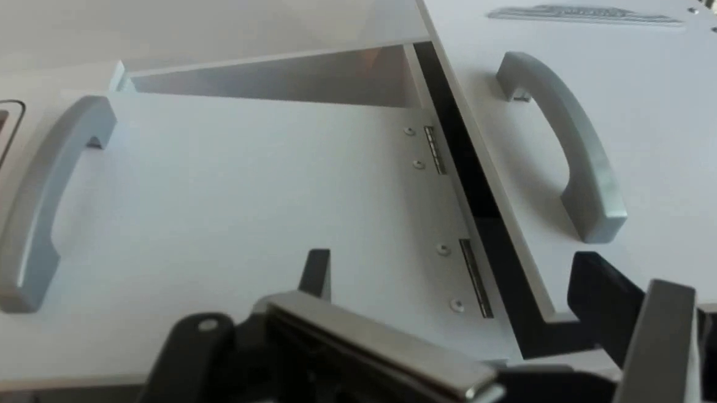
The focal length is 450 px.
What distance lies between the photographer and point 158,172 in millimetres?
244

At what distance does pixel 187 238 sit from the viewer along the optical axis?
0.22 m

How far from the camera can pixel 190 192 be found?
0.24 metres

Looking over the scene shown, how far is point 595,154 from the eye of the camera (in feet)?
0.62

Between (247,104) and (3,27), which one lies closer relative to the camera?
(247,104)

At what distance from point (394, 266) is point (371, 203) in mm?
42

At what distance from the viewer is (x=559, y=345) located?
20.7 cm

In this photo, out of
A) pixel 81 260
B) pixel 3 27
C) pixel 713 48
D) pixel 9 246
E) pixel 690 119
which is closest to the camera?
pixel 9 246

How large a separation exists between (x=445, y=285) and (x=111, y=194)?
173mm

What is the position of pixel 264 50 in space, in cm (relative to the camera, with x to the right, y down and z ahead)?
(-9.4, -15.1, 45.4)

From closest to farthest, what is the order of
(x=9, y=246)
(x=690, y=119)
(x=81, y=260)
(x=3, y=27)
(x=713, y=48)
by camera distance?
(x=9, y=246)
(x=81, y=260)
(x=690, y=119)
(x=713, y=48)
(x=3, y=27)

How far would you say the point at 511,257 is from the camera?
23.1cm

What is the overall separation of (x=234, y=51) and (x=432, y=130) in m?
0.25

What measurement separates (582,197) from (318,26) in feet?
1.08

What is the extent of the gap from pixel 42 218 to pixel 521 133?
0.23 m

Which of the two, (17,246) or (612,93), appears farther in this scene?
(612,93)

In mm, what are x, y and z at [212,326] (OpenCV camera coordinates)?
(-33, 29, 103)

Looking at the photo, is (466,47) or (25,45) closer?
(466,47)

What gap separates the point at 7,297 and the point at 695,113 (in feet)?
1.22

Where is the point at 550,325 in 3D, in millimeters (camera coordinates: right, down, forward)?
(90, 58, 209)

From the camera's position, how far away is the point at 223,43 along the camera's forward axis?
44.6 cm

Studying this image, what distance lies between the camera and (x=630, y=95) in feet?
0.93

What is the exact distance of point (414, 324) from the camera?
0.670 ft
